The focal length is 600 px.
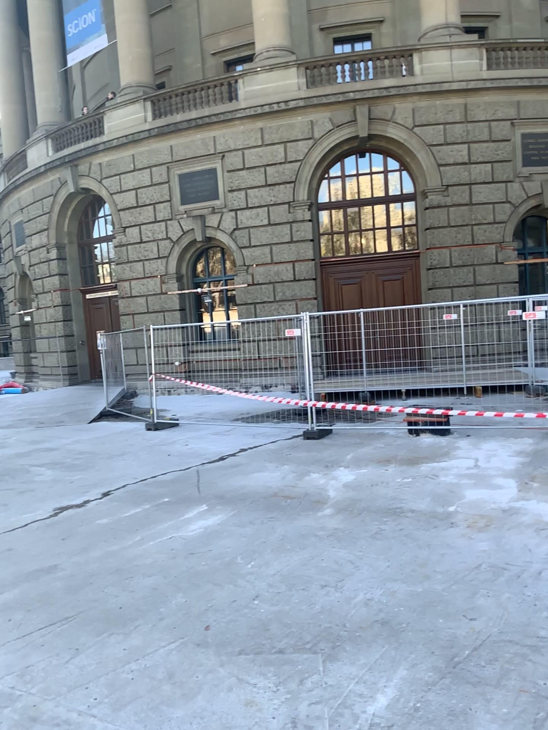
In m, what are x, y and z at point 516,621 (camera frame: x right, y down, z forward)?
(1.29, 1.41, 3.21)

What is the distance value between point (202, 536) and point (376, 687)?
240cm

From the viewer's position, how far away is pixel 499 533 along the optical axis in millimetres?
4559

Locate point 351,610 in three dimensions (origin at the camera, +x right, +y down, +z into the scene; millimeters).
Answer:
(444, 1436, 3426)

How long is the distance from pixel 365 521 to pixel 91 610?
91.5 inches

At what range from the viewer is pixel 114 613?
3529 millimetres

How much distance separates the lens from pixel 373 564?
4090mm

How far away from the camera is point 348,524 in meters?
4.95

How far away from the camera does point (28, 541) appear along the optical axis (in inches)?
194

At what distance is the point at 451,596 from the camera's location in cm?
355

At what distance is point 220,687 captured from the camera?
8.96 ft

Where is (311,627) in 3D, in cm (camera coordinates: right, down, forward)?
(21, 145, 325)

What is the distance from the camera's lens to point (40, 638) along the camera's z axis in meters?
3.27

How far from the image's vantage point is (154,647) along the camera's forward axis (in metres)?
3.11
